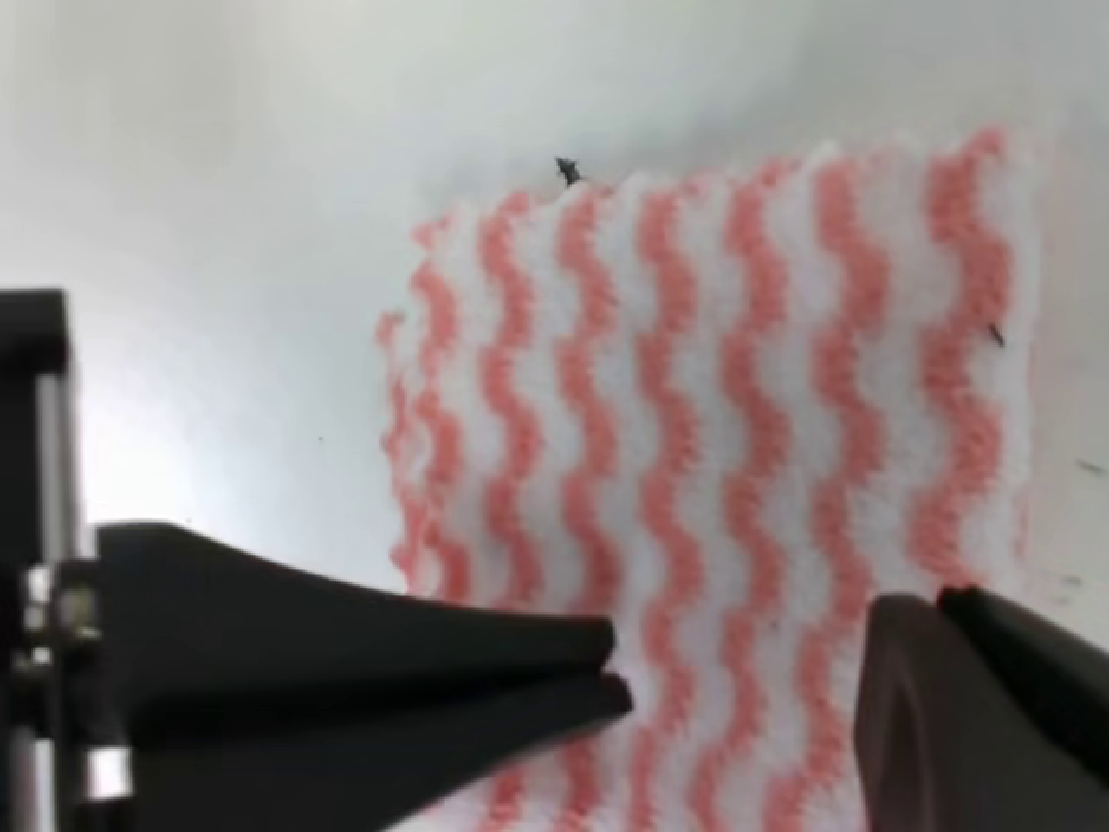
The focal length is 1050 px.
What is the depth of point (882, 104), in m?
0.154
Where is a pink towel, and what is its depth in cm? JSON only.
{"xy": [711, 411], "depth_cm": 15.5}
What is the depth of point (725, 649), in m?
0.160
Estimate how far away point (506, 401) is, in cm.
17.0
